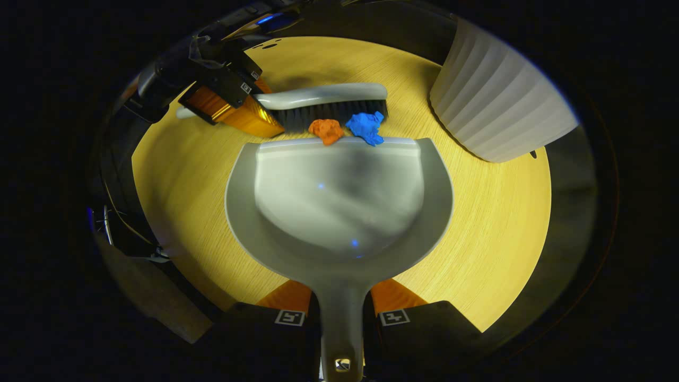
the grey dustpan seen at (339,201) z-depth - 17 cm.
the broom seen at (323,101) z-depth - 15 cm.
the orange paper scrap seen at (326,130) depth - 16 cm.
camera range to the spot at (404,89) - 20 cm.
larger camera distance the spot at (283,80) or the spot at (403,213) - The spot at (283,80).
